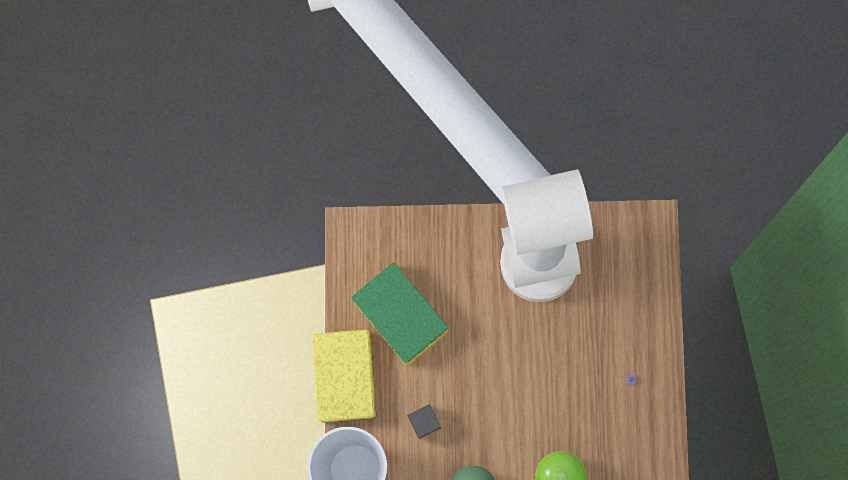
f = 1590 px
What depth does the camera see the block @ (424, 421) at? About 1.88 meters from the camera.
Which lies at a shorter distance from the camera: the point at (377, 152) or the sponge @ (400, 314)? It looks like the sponge @ (400, 314) is nearer.
How far is the point at (548, 194) from me, looking through this camera? Around 1.55 meters.
Checking: how far is the point at (238, 139) from my camera right now? 2.89 meters, roughly.
Length of the straight line joining the point at (189, 229) and the sponge @ (400, 314)? 1.05 meters
